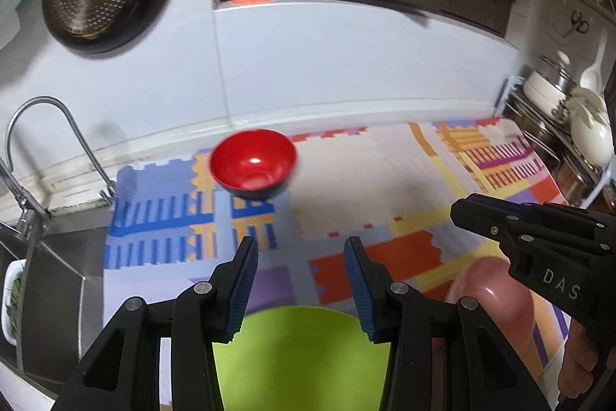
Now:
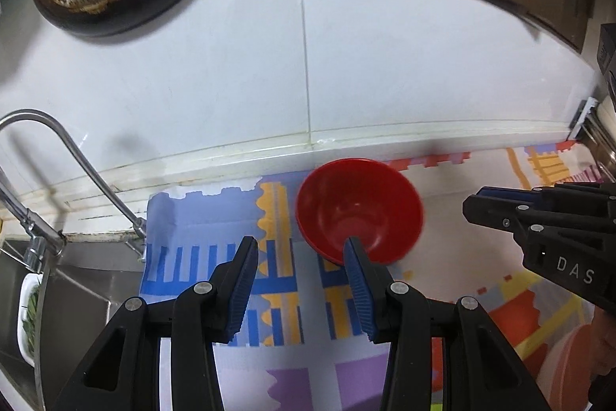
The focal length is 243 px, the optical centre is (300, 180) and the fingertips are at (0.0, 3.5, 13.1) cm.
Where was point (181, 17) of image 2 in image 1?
[142, 42]
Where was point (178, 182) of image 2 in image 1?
[139, 158]
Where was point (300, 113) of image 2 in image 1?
[220, 103]
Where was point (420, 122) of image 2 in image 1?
[317, 104]
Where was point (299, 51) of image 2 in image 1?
[216, 61]
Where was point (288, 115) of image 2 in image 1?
[212, 105]
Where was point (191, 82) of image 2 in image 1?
[149, 85]
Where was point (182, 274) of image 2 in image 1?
[138, 219]
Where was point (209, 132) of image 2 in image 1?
[161, 120]
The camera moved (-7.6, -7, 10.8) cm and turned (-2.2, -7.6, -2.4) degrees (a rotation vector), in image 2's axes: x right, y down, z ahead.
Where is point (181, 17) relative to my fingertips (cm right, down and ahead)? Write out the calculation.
In image 1: (142, 42)
Lens distortion: too large to triangulate
Depth by eye ≈ 16.6 cm
Right of the camera ≈ -10.9 cm
Down from the camera ≈ -14.9 cm
Offset = (right, down, depth) - fingertips = (-10.9, -14.9, 16.6) - (0.0, 3.5, 13.1) = (-10.9, -18.4, 3.5) cm
Between the fingers? no
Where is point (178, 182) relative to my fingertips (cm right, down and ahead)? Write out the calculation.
In image 1: (139, 158)
Lens distortion: too large to triangulate
Depth by eye ≈ 30.3 cm
Right of the camera ≈ -16.7 cm
Down from the camera ≈ 0.3 cm
Offset = (right, down, depth) - fingertips = (-16.7, 0.3, 30.3) - (0.0, 3.5, 13.1) = (-16.7, -3.2, 17.2) cm
Between the fingers? no
